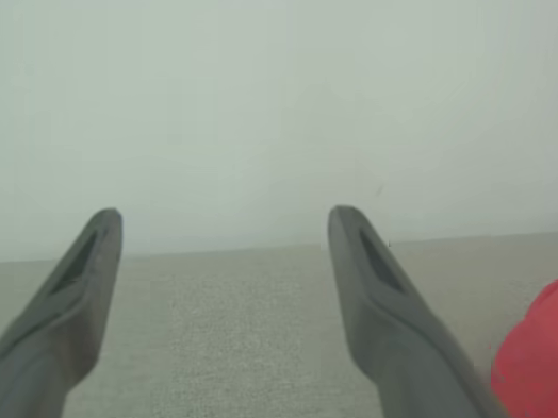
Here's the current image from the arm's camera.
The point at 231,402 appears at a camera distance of 0.30 metres.
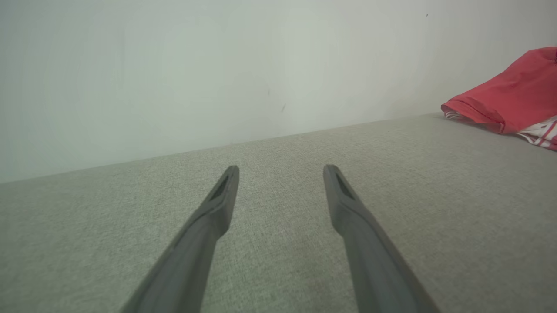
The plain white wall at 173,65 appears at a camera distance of 0.35 metres.
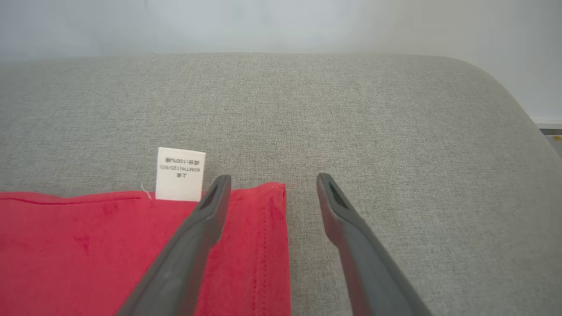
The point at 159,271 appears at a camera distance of 0.06 metres.
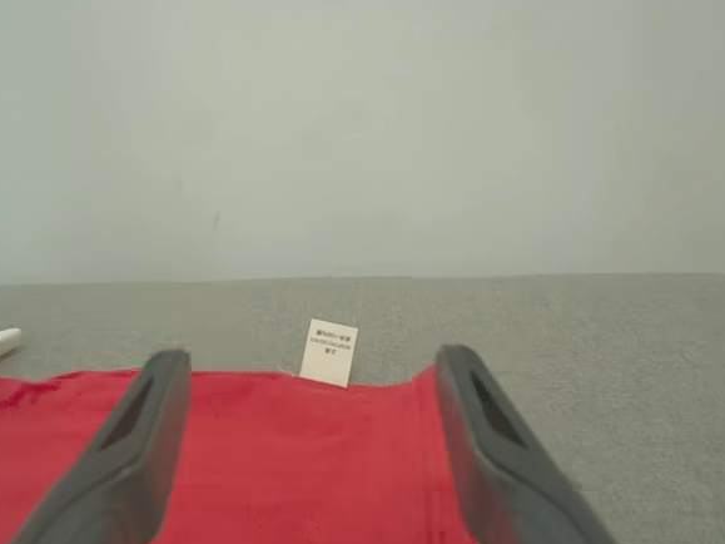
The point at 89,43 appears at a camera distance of 0.55 metres.
